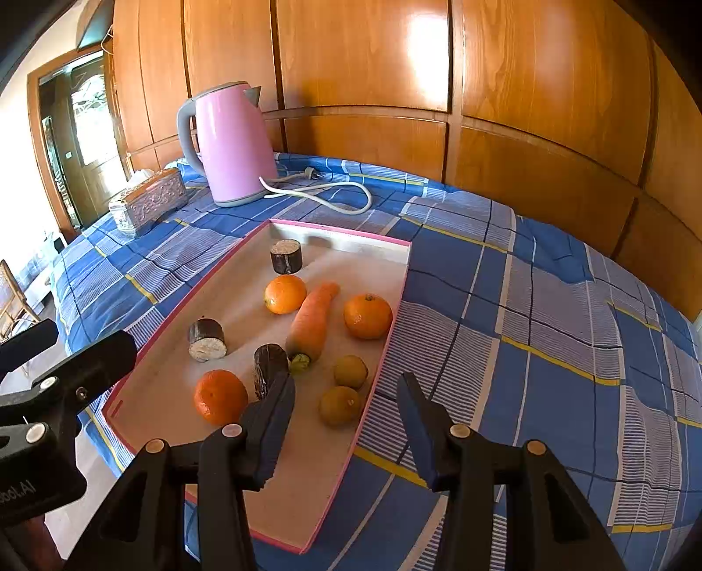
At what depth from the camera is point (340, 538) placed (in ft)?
0.395

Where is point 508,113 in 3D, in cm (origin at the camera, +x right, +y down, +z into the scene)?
(27.3, -32.2, 30.3)

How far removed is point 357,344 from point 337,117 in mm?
482

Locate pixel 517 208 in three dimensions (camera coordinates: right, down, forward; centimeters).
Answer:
(32.2, -18.3, 40.5)

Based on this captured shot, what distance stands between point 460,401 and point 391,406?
56mm

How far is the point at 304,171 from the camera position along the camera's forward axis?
1.836ft

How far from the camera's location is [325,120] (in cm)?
47.3

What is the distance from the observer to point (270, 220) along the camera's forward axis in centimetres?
33.1

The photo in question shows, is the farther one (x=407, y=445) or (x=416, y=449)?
(x=407, y=445)

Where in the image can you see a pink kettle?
(233, 145)

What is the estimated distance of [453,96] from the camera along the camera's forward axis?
13.26 inches

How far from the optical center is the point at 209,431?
168mm

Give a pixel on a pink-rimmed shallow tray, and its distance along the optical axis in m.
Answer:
(184,303), 0.226 m

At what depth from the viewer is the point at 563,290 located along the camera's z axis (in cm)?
27.3

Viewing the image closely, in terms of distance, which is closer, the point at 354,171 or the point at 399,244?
the point at 399,244

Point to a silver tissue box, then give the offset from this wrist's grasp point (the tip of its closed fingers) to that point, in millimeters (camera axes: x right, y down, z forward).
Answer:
(146, 202), offset (-424, -257, 300)

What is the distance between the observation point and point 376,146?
1.543ft

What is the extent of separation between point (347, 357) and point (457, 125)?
1.465 ft

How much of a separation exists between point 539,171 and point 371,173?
1.089 feet

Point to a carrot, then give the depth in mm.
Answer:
(309,323), 212 mm

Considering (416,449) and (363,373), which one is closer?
(416,449)
